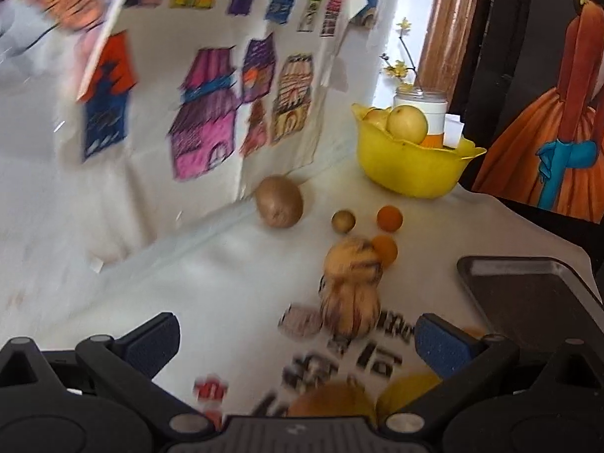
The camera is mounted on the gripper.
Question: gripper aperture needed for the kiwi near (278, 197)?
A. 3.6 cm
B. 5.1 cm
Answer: B

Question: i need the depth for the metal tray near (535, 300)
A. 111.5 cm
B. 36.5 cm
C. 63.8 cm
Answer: B

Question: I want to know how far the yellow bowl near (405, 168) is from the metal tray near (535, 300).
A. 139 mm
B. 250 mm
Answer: B

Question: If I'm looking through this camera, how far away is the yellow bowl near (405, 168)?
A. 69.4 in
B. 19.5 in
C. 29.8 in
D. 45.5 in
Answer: B

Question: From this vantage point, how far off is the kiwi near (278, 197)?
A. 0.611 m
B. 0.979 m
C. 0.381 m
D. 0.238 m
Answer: C

